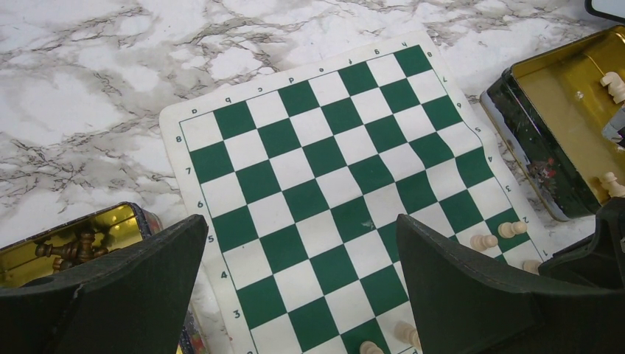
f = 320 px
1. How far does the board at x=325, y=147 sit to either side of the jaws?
1.9cm right
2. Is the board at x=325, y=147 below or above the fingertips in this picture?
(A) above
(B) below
(A) above
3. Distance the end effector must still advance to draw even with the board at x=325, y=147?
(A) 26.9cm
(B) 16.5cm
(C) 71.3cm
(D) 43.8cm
(B) 16.5cm
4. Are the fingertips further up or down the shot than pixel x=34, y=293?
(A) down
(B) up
(B) up
